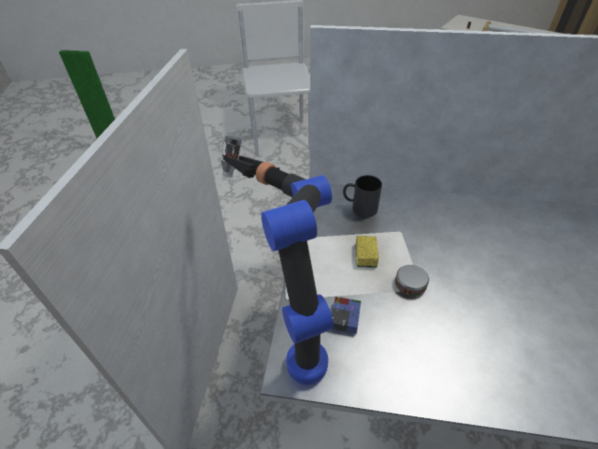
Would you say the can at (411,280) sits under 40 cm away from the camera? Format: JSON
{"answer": false}
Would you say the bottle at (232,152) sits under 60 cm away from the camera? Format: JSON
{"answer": false}
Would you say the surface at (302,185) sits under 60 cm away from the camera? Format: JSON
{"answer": false}
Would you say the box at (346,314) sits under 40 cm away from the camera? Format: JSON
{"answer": false}
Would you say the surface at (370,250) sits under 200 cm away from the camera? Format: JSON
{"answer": true}
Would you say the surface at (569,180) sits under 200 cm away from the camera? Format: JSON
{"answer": true}
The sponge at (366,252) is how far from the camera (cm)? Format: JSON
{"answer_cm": 109.3}
